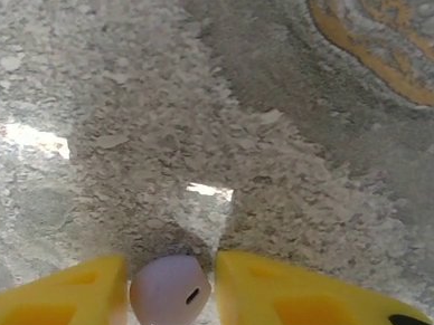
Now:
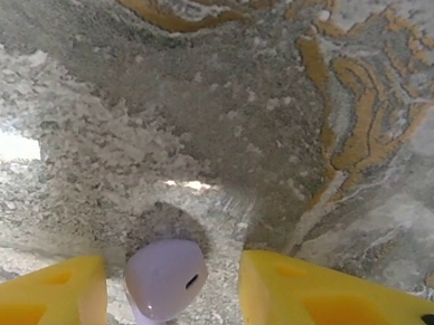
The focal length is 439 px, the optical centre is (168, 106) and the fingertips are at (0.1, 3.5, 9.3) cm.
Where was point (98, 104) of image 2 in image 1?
[321, 165]
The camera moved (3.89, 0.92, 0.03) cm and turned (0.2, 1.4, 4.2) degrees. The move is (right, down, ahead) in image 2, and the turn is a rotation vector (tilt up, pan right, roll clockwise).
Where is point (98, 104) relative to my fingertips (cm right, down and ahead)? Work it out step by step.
Match in image 1: (321, 165)
Lens distortion: small
With the camera's turn undone = (321, 165) rotated by (-0.2, -1.4, -4.2) degrees = (313, 155)
Parallax in x = 313 - 98 = 215 px
Pixels from centre = 313 - 168 = 145 px
Depth = (focal length * move right - pixels from centre * move ahead) / parallax = (439 * 3.89 - 145 * 0.03) / 215 = (1707.71 - 4.35) / 215 = 1703.36 / 215 = 7.9 cm
Right of the camera = (x - centre x) * depth / focal length = (98 - 168) * 7.9 / 439 = -1.3 cm
Down from the camera = (y - centre y) * depth / focal length = (104 - 106) * 7.9 / 439 = 0.0 cm
From the fingertips = (right, down, depth) - fingertips = (-1.3, 0.0, 7.9) - (0.1, 3.5, 9.3) = (-1.4, -3.5, -1.4) cm
Would the fingertips close on that exact spot? no
